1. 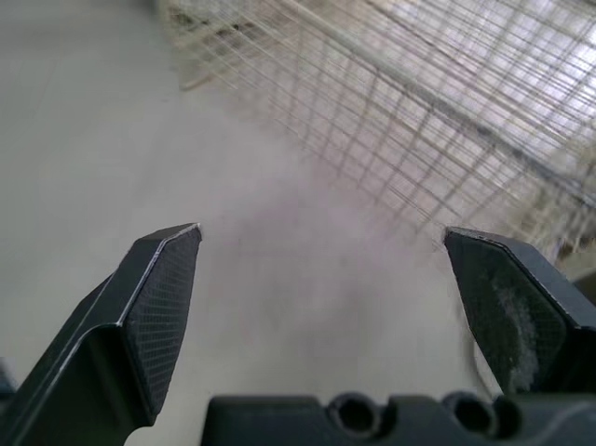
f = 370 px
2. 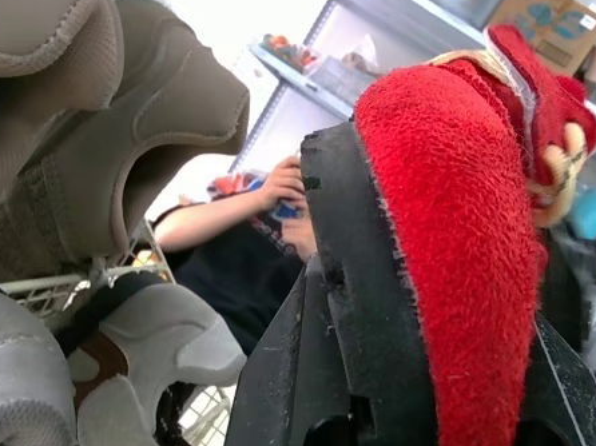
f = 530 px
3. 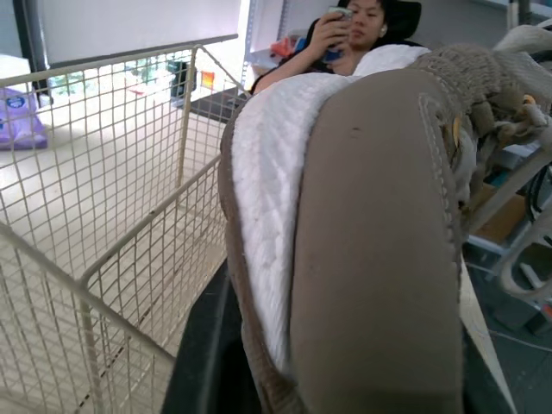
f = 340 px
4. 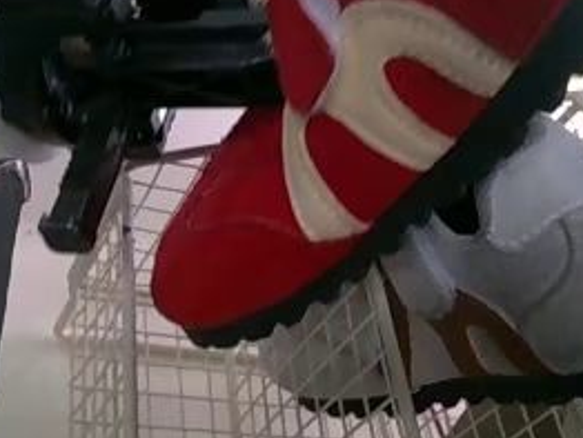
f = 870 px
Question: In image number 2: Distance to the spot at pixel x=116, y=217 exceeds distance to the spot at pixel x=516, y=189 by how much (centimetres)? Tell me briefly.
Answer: Roughly 14.3 cm.

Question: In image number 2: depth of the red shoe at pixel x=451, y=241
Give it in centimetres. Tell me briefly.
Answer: Depth: 6.0 cm.

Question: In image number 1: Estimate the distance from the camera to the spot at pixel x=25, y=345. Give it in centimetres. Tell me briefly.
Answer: Estimated at 14.2 cm.

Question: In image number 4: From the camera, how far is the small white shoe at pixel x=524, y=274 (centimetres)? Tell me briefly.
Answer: It's roughly 17.3 cm from the lens.

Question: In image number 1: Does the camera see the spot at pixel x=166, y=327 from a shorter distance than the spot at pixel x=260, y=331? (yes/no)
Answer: yes

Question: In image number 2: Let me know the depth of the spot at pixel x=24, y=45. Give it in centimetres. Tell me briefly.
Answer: I'd say 11.3 cm.

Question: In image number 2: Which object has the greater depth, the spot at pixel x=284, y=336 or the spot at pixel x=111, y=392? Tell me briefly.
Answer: The spot at pixel x=111, y=392 lies farther out.

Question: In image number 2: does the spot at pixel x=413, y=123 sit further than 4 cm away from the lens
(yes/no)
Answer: yes

